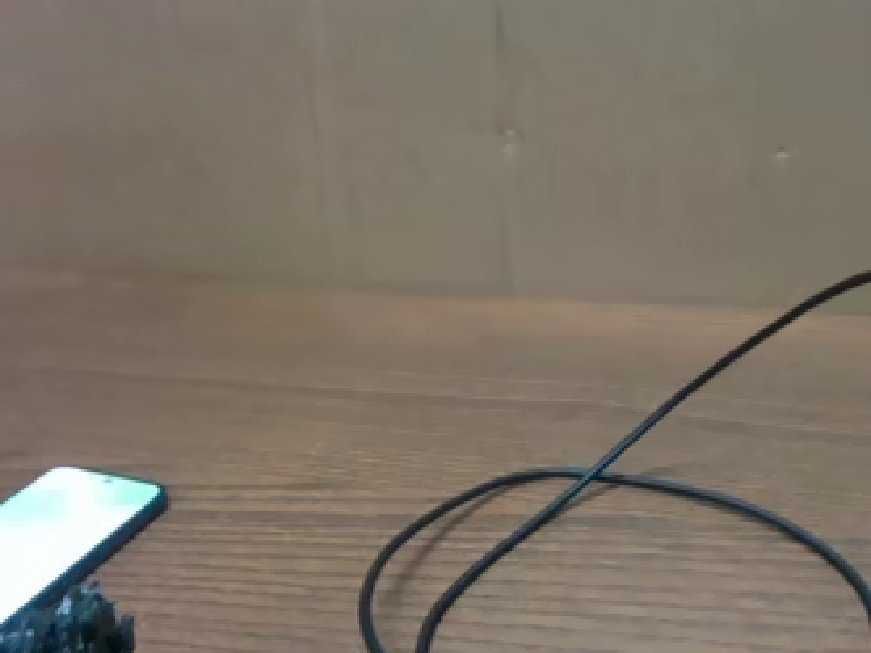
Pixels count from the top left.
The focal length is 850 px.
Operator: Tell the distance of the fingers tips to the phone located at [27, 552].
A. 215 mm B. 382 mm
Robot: B.
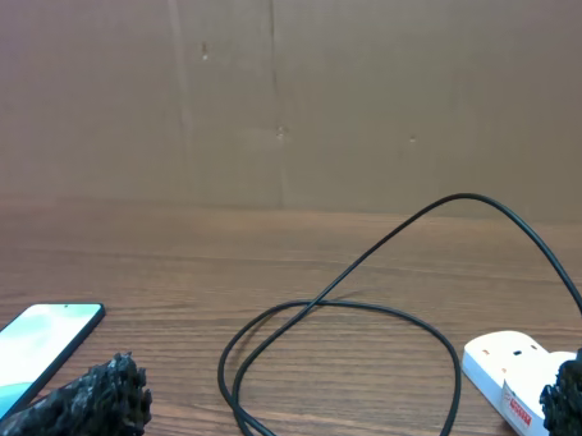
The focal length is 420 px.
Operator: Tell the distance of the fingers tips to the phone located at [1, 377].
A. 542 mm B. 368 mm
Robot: B.
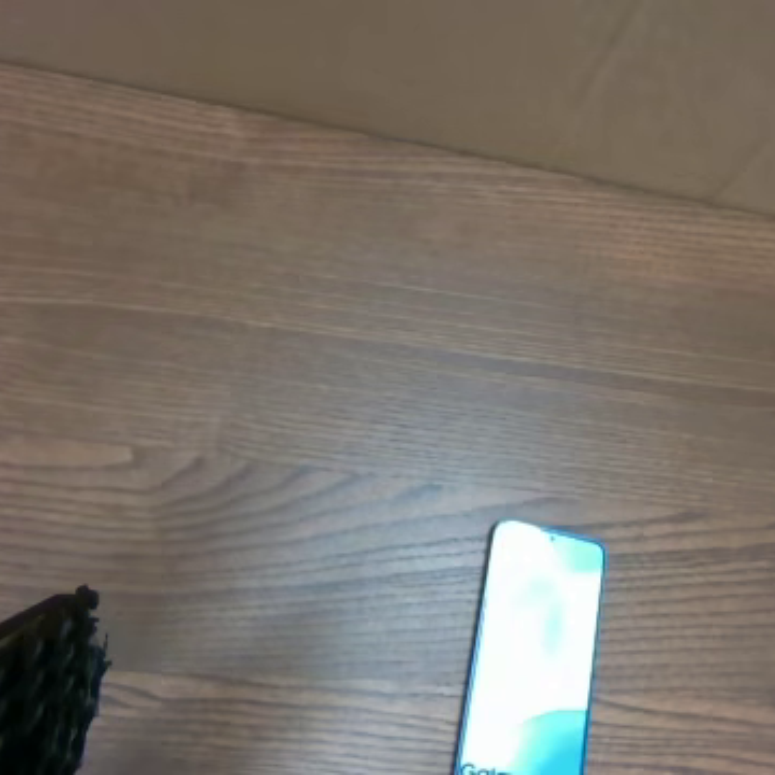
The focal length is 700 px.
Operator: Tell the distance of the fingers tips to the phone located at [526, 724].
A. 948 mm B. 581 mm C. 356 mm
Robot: C.
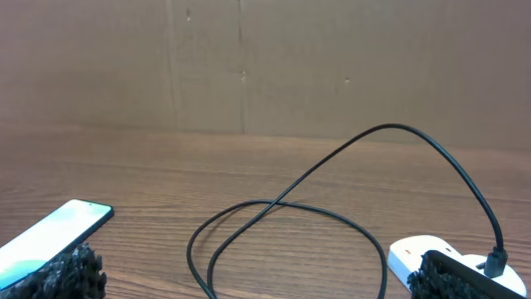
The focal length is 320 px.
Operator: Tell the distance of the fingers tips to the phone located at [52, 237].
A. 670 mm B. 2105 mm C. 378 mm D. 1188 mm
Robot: C.
